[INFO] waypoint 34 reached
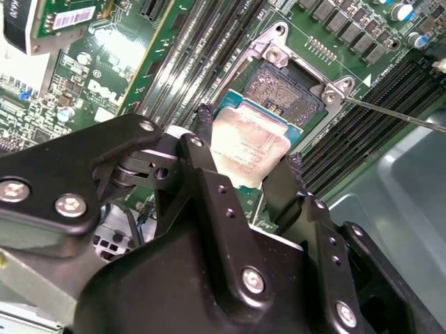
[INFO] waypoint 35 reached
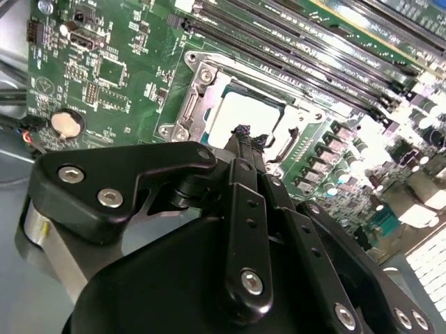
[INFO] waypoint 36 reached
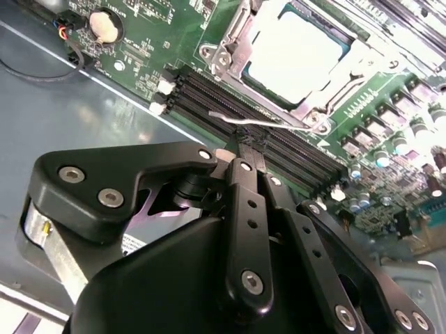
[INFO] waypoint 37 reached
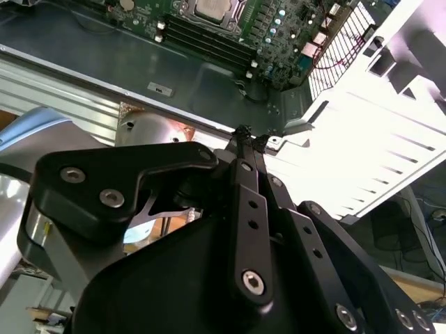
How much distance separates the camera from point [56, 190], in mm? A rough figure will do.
68
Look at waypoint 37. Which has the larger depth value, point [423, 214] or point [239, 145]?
point [423, 214]
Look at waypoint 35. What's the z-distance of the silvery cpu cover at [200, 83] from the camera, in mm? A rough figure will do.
178
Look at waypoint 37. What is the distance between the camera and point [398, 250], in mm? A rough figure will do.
2030
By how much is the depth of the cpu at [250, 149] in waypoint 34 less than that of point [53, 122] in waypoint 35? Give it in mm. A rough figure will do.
48
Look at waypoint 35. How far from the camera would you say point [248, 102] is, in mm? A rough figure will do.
179
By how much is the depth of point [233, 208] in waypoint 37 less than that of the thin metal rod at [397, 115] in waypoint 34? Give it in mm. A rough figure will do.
52
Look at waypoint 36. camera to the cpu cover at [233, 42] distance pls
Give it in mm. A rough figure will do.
162
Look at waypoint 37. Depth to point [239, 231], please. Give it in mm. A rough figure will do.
76
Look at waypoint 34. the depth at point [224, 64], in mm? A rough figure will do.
172
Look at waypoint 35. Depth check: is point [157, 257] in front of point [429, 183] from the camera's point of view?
yes
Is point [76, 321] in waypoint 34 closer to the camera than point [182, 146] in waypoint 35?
yes
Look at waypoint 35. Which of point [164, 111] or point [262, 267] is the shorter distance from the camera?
point [262, 267]
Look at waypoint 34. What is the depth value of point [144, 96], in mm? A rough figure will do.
184
